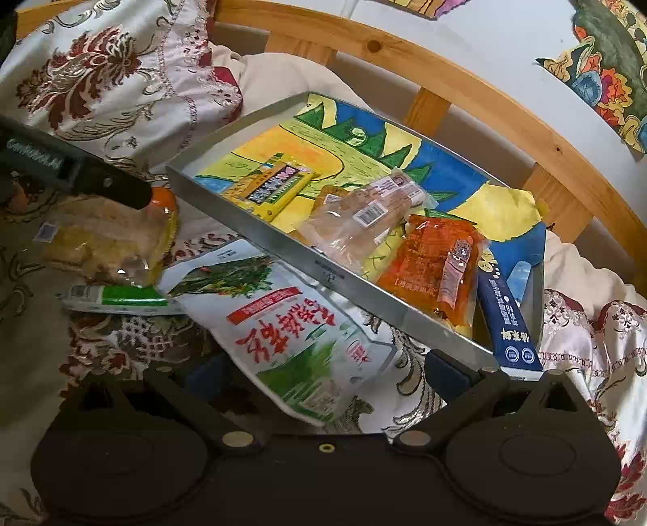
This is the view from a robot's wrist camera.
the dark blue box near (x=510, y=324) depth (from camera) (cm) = 19
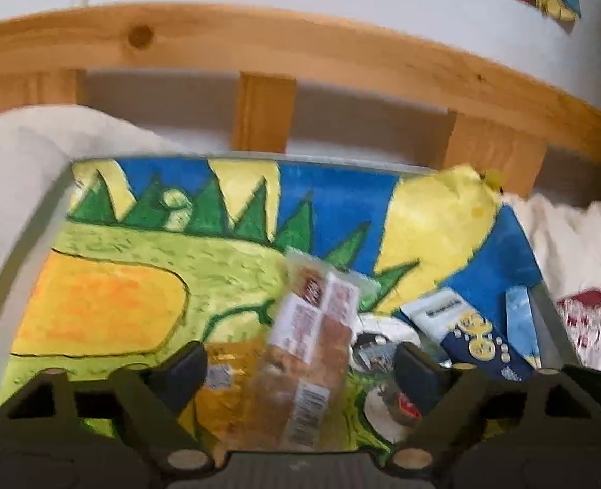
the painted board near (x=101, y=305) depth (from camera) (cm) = 22
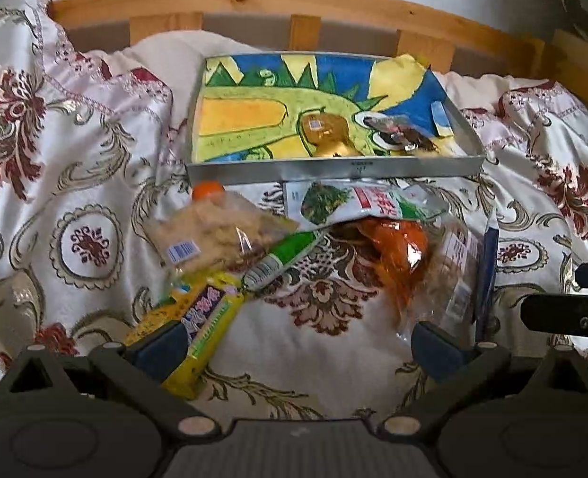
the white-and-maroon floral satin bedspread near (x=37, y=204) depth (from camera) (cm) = 25
